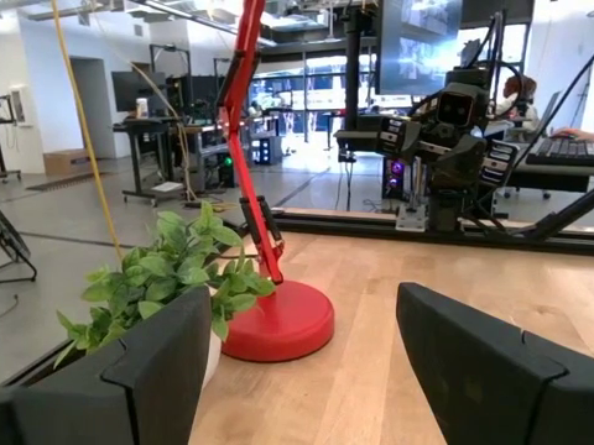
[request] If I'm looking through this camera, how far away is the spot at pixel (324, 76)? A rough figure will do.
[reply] 16 feet
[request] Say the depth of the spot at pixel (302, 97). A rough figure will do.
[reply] 16 feet
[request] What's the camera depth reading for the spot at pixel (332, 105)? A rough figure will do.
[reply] 16 feet
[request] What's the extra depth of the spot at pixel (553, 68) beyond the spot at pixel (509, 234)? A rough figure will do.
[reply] 12 feet
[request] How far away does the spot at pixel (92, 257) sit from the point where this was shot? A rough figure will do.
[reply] 10 feet
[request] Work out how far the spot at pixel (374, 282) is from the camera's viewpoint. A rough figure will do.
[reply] 2 feet
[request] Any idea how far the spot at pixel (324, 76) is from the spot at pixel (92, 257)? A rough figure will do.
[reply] 11 feet
